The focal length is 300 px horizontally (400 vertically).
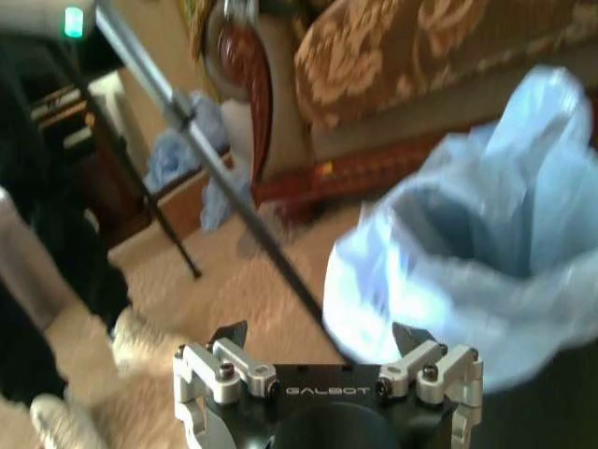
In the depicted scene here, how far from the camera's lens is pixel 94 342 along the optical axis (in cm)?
103.9

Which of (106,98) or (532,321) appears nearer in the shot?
(532,321)

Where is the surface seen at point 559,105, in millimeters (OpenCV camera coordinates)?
(248, -90, 291)

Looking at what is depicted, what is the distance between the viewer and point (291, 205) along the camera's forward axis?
1.066 meters

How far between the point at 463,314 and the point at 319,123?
0.659 meters

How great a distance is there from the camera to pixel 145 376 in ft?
2.620

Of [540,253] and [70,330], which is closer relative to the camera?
[540,253]

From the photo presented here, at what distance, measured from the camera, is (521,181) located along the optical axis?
321 mm

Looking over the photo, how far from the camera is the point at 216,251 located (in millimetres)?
1222

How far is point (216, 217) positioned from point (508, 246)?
122.8cm

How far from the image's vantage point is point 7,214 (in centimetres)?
122.9

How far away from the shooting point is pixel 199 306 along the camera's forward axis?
3.152 ft

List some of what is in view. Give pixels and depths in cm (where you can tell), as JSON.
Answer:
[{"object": "garbage bag", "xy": [467, 234], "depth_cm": 38.1}, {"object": "dark trash bin", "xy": [561, 392]}]

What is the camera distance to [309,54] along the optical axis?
773 millimetres

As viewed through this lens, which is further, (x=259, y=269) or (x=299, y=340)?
(x=259, y=269)

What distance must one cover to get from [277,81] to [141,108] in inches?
64.33

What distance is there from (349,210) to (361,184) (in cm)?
13.3

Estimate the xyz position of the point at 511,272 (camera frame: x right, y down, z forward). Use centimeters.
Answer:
(24.3, 3.7, 34.9)
